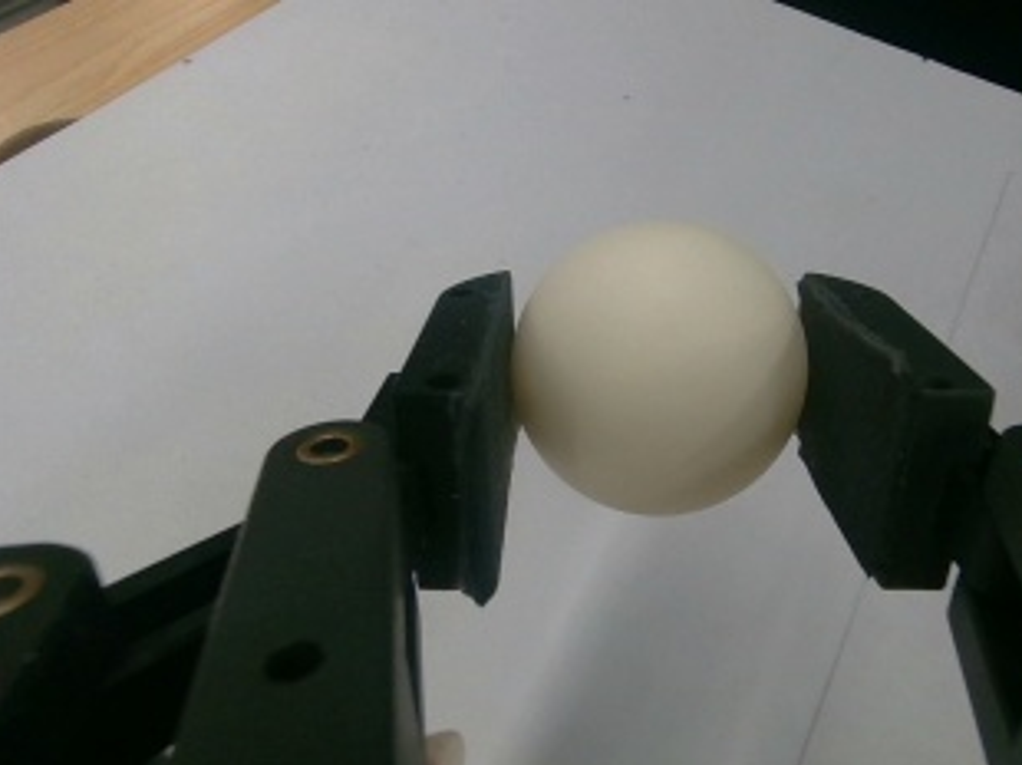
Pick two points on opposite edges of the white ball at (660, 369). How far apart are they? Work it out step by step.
True size ≈ 3.8 cm
Edges: (515, 369), (806, 369)
Size in the image = 806 - 515 = 291 px
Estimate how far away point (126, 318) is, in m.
0.207
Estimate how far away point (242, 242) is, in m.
0.227
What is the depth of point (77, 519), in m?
0.172
